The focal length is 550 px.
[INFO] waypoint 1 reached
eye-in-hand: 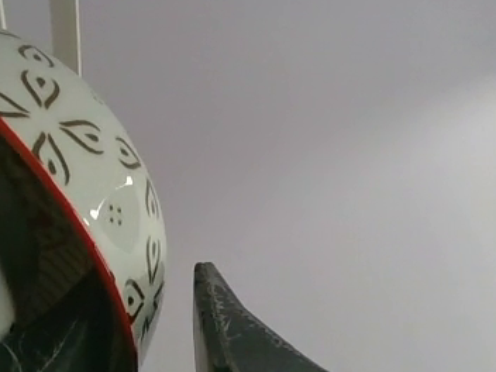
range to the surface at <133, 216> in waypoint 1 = 10.8 centimeters
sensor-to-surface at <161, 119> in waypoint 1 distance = 52.4 centimeters
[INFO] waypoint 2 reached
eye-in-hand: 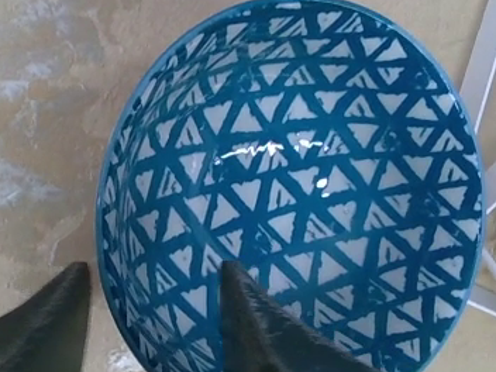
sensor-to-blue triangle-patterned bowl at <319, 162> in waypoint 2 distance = 19.4 centimeters
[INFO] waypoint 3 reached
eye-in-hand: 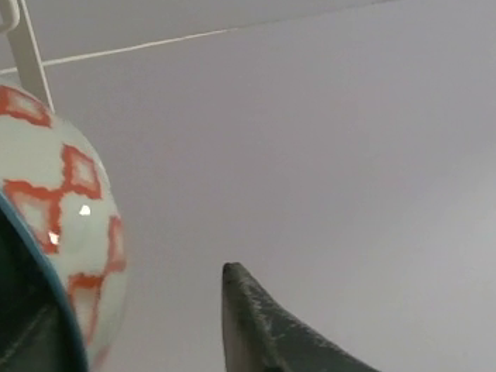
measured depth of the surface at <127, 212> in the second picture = 15.5 centimeters
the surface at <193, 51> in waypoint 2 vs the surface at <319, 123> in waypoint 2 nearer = the surface at <193, 51> in waypoint 2
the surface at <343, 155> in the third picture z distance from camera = 52.9 centimeters
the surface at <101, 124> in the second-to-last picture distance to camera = 17.9 centimeters
